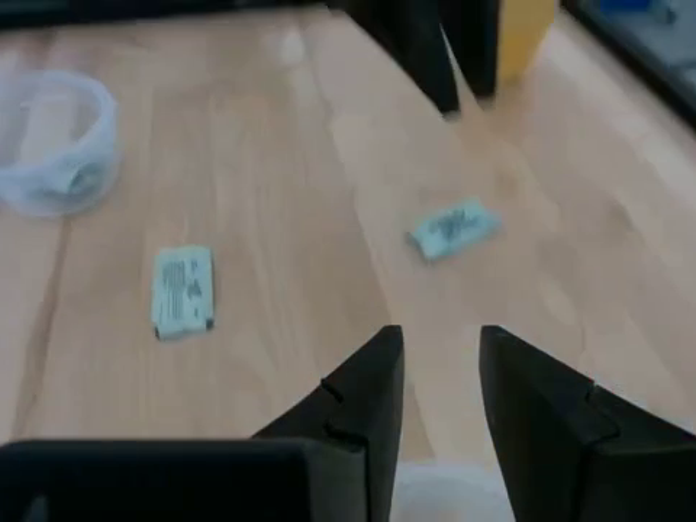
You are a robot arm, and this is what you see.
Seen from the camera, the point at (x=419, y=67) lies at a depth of 22.0 cm.
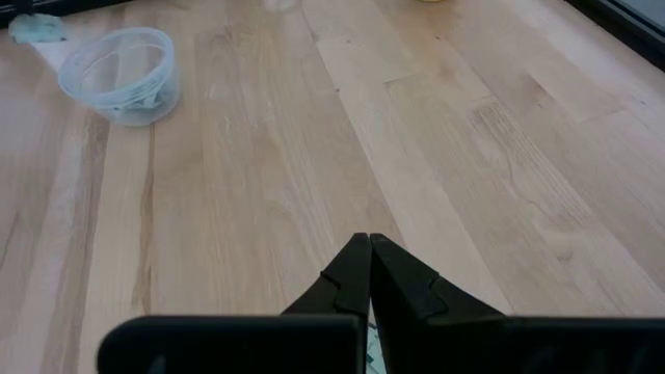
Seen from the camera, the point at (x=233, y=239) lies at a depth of 25.5 cm.
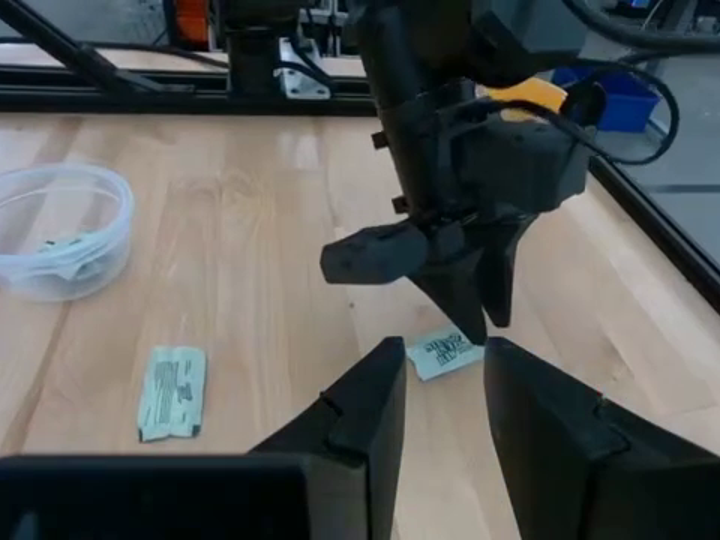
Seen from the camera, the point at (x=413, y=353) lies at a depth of 31.7 cm.
